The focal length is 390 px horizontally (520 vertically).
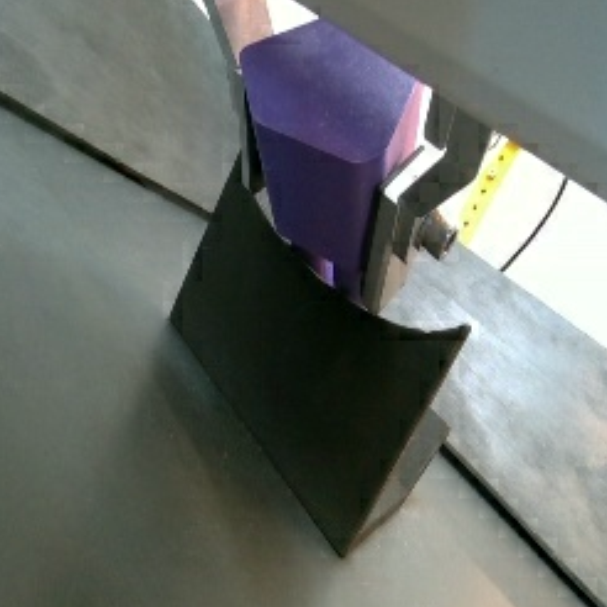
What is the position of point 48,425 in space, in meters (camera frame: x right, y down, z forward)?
(-0.066, 0.024, 0.098)

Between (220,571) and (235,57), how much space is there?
0.377 feet

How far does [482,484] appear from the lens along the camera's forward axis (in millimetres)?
335

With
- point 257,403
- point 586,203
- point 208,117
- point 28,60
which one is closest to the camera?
point 257,403

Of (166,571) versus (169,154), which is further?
(169,154)

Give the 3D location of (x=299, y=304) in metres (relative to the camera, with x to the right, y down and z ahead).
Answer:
(-0.002, 0.000, 0.158)

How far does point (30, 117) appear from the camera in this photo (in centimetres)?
29.4

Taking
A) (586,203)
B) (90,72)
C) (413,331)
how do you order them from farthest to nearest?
(586,203) → (90,72) → (413,331)

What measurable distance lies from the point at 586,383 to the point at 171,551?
0.410 m

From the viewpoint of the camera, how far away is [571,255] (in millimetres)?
500

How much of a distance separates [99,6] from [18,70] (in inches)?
4.14

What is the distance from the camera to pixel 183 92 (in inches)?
17.18

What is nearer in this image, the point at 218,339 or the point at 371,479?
the point at 371,479

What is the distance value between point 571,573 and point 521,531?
0.037 meters

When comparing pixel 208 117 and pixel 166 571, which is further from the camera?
pixel 208 117

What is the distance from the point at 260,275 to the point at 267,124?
2.53 inches

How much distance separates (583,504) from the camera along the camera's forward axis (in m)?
0.309

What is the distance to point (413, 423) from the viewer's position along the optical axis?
0.430 feet

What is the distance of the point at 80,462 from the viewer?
0.096 meters

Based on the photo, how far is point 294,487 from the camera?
149 millimetres

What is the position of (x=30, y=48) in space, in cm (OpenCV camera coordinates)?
(-21.4, -15.0, 29.5)

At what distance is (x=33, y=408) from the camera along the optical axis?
0.325 ft

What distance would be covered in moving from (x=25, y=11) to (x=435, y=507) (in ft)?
1.317
